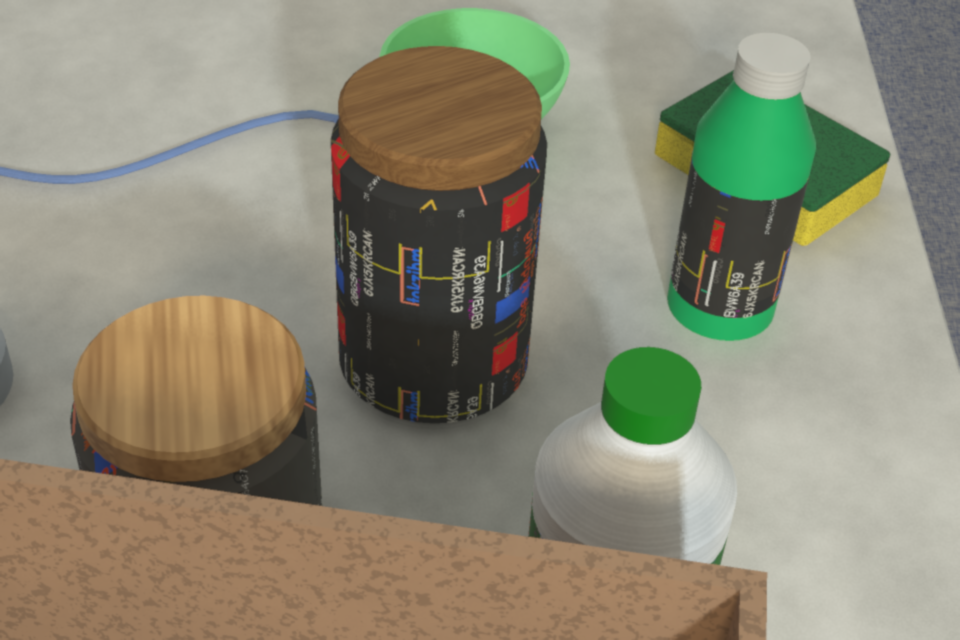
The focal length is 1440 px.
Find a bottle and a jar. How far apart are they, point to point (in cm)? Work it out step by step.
Bottle: pixel (637, 467), depth ≈ 44.9 cm
Jar: pixel (436, 230), depth ≈ 55.1 cm
Gap across the image ≈ 10.4 cm
Depth gap = 55.1 − 44.9 = 10.2 cm
Distance = √(gap across the image² + depth gap²) = √(10.4² + 10.2²) = 14.6 cm
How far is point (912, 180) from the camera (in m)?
2.30
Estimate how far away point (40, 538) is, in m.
0.40
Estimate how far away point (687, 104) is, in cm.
76.8
